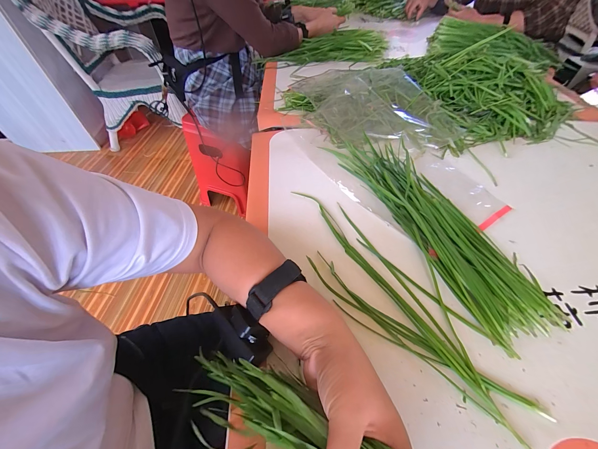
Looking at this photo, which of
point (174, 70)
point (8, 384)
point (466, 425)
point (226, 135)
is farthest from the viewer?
point (226, 135)

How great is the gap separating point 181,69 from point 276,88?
42.5 centimetres

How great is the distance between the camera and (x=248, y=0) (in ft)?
2.203

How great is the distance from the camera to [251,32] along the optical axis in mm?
759

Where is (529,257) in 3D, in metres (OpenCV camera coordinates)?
(0.310, 0.044, 0.343)

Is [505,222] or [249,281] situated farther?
[505,222]

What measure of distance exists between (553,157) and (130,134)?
209.5cm

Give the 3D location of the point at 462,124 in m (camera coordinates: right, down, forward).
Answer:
(0.331, -0.203, 0.518)

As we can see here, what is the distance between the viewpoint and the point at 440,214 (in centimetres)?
37.4

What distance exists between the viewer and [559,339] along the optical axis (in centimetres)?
27.9

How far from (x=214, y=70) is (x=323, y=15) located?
0.404 meters

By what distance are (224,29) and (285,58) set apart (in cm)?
19.3

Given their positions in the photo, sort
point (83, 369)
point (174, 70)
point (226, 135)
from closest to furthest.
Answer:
point (83, 369) < point (174, 70) < point (226, 135)

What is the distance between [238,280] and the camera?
0.268m

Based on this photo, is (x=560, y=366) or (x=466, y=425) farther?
(x=560, y=366)

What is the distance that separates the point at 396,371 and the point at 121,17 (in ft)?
6.648

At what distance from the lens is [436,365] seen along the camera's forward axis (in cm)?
26.6

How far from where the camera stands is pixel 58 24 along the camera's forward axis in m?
1.102

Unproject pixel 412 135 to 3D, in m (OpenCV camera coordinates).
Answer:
(0.223, -0.176, 0.501)

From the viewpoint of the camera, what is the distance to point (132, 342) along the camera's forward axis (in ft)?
1.323

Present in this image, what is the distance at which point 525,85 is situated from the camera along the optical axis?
1.671ft

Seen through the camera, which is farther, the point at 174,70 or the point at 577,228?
the point at 174,70

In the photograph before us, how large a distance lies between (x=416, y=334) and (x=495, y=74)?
1.816 ft
